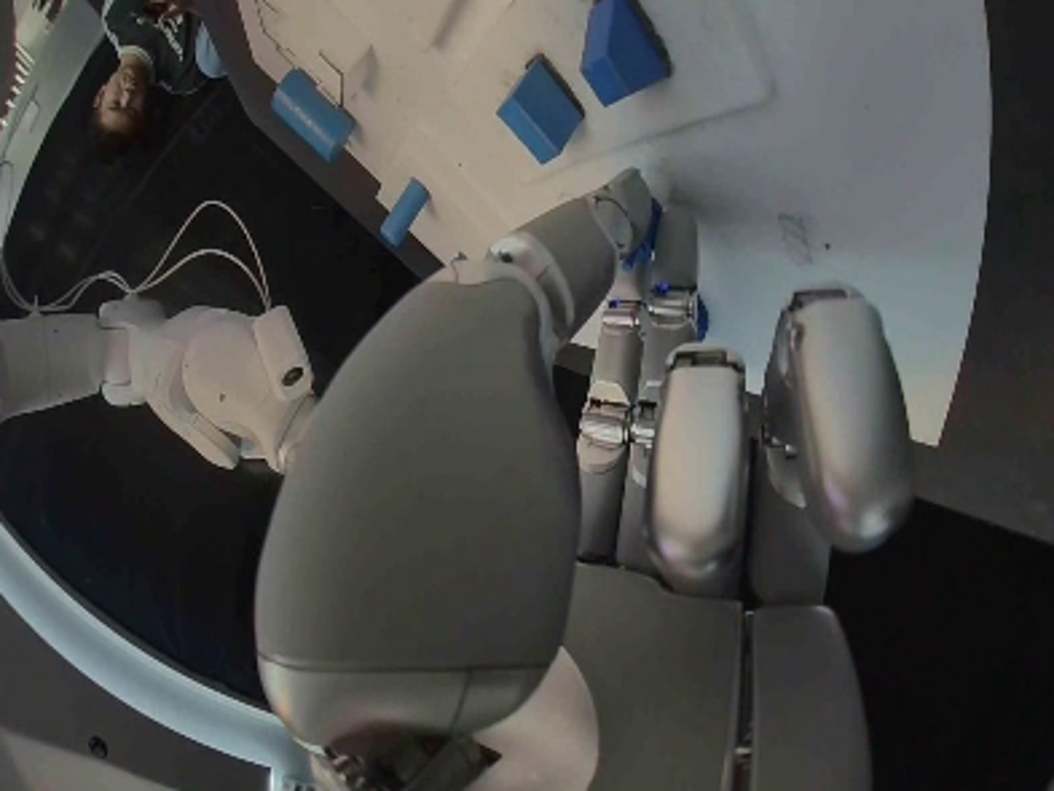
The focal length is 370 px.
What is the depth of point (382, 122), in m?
0.21
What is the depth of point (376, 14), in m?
0.12
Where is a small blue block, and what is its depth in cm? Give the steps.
Location: (540, 108)
Edge pixels: (519, 84), (568, 140)
Apparent span = sqrt((568 - 519)**2 + (140 - 84)**2) = 74 px
Physical span ~ 2.0 cm
Distance = focal length * physical span / apparent span = 370 * 2.0 / 74 = 10.0 cm
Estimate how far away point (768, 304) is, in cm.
13.5
